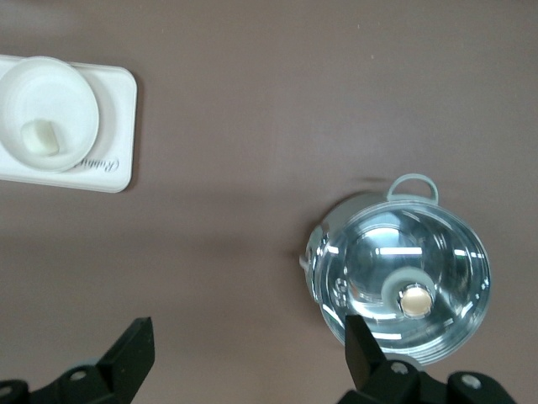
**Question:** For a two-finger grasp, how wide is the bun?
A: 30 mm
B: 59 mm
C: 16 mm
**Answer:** B

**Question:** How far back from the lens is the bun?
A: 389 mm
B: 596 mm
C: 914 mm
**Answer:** B

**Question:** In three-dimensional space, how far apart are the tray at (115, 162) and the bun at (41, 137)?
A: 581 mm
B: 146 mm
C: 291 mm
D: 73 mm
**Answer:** B

